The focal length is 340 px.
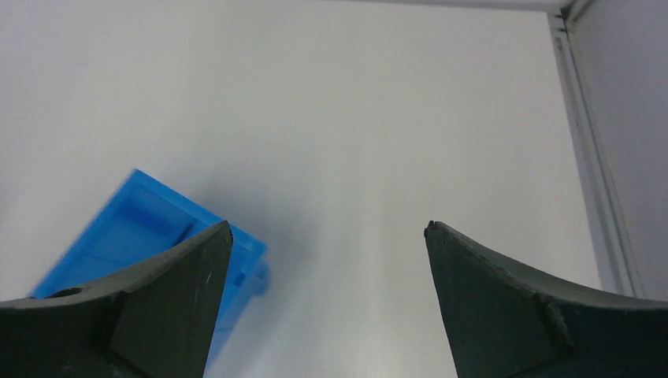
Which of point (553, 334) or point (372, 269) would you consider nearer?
point (553, 334)

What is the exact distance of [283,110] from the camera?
489mm

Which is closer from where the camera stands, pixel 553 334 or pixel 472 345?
pixel 553 334

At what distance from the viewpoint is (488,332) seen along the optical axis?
90 millimetres

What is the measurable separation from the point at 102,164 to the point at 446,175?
0.467 m

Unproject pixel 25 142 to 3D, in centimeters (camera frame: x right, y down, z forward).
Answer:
(-43.1, -6.8, 47.4)

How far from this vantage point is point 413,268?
413 mm

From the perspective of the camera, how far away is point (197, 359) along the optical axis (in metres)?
0.111

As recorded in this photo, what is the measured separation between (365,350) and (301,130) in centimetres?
29.3

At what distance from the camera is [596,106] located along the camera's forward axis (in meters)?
0.499

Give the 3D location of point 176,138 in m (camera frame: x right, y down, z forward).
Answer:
(-0.218, -0.073, 0.473)

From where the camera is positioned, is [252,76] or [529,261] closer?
[529,261]

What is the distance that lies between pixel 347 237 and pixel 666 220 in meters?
0.377

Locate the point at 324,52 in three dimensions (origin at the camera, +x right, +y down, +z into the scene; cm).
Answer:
(-1.1, -21.3, 52.6)

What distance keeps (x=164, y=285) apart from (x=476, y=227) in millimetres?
411

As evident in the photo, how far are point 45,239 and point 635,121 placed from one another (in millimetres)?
774

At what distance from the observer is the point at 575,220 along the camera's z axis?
435 mm

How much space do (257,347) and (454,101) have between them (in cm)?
41.8

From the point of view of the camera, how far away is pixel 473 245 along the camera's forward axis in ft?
0.364

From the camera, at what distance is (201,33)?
53.6cm

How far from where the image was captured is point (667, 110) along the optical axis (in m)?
0.409

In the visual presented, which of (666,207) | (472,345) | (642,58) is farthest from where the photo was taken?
(642,58)

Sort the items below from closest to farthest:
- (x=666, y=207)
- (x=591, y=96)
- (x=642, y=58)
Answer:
(x=666, y=207) → (x=642, y=58) → (x=591, y=96)
